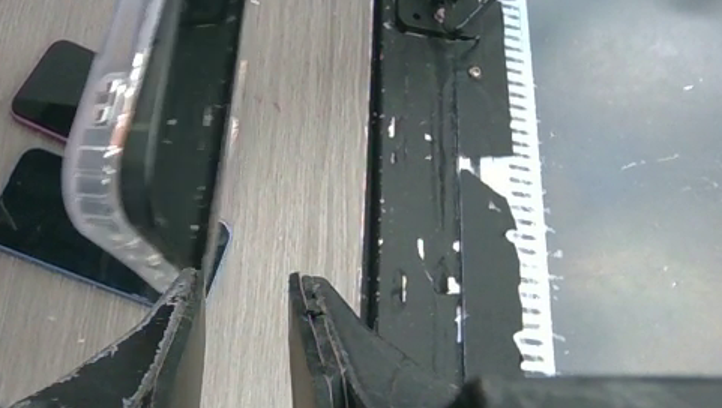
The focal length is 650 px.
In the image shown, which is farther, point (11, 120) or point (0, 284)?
point (11, 120)

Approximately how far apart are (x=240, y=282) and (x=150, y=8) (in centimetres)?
31.2

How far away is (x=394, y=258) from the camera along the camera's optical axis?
1.505 ft

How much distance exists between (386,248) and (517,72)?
0.20 meters

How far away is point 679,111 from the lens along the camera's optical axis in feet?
1.92

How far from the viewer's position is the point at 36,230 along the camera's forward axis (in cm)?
38.1

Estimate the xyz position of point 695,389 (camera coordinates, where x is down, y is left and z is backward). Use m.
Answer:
(0.010, -0.018, -0.038)

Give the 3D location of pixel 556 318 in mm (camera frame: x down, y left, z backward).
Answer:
(81, -134, -478)

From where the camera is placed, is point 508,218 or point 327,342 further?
point 508,218

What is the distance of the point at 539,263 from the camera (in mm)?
490

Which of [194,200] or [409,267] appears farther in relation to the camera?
[409,267]

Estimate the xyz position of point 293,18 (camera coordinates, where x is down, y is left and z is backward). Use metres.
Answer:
(-0.145, 0.054, -0.507)

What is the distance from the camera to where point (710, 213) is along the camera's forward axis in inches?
21.82

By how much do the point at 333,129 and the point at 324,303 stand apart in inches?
14.56

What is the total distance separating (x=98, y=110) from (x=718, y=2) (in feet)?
2.22

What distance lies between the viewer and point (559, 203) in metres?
0.52

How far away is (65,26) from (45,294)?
7.83 inches

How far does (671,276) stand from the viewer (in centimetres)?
52.1

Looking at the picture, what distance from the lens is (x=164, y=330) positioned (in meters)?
0.10

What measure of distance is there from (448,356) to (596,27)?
0.33m

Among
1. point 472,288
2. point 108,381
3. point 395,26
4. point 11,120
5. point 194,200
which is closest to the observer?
point 108,381

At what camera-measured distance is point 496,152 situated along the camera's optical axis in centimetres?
51.5

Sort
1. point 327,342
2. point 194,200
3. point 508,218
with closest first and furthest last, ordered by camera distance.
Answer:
point 327,342
point 194,200
point 508,218
